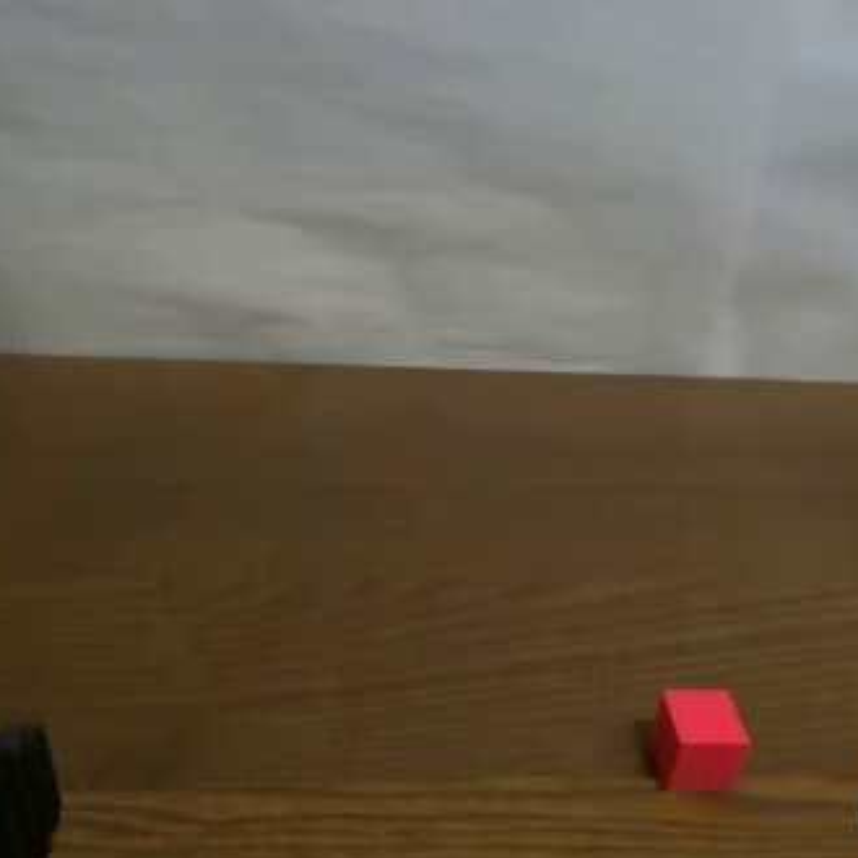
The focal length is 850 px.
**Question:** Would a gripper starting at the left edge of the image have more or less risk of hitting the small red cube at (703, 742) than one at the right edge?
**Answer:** Less

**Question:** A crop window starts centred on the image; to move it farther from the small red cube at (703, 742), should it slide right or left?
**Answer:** Left

